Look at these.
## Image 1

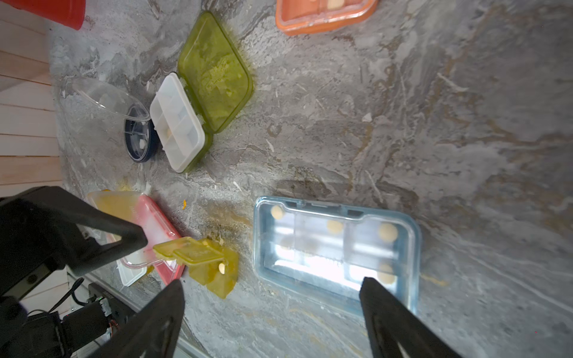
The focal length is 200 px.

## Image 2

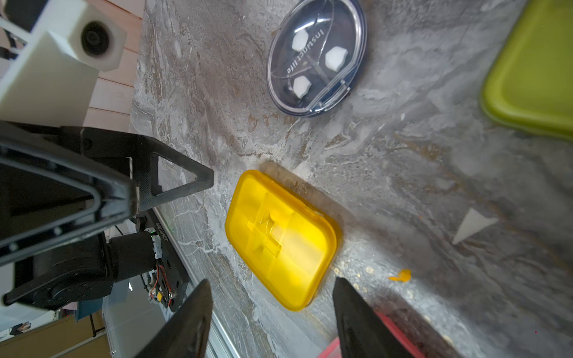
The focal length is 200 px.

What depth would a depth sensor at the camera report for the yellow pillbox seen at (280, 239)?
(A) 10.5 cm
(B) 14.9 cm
B

